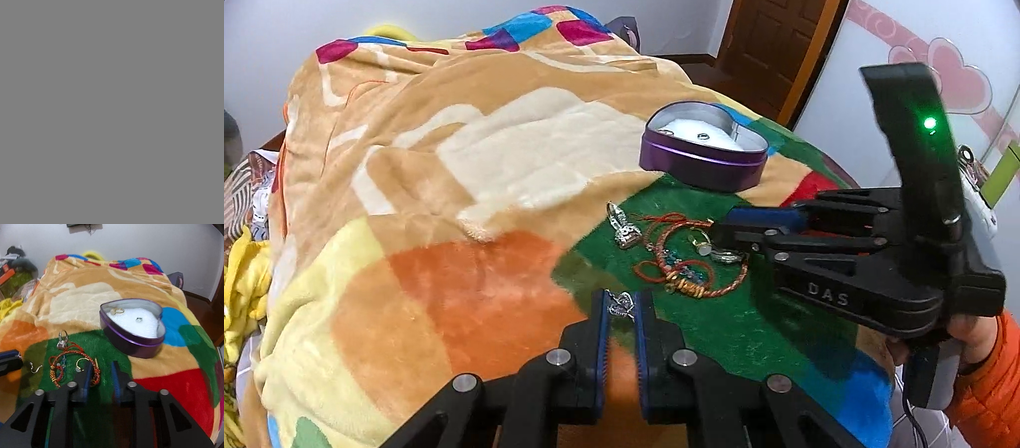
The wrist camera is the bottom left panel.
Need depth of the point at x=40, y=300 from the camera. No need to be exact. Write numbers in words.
twenty-three centimetres
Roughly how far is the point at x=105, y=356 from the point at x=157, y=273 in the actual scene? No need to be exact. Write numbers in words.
sixty centimetres
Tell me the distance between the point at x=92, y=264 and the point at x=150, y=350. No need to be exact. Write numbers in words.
fifty-seven centimetres
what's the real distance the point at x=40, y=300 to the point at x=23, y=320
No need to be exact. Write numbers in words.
ten centimetres
